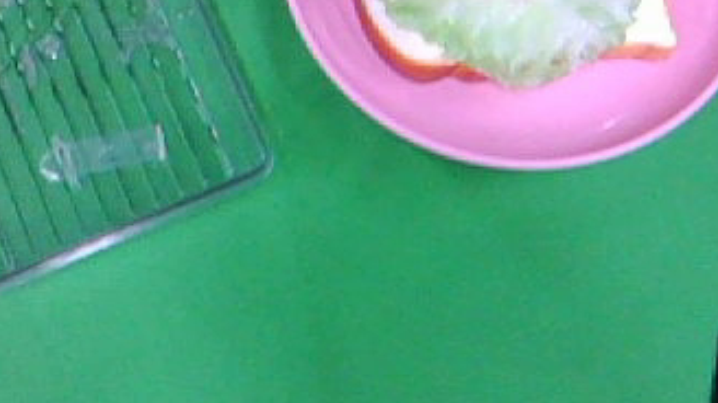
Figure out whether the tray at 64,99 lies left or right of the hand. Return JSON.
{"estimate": "left"}
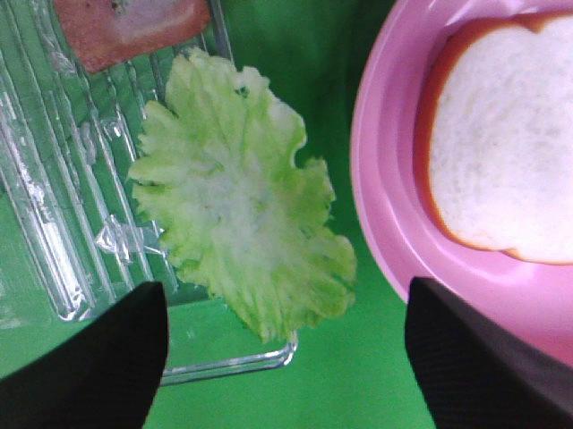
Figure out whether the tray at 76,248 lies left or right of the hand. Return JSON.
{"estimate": "left"}
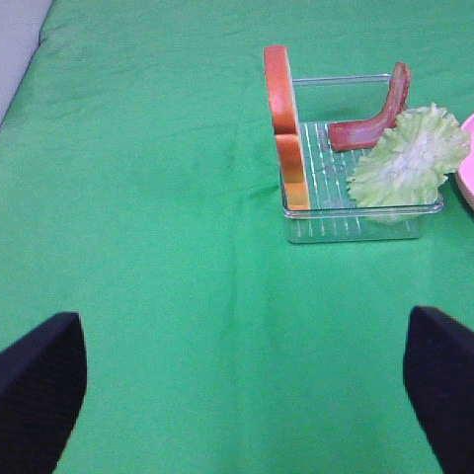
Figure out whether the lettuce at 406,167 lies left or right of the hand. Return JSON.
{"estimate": "right"}
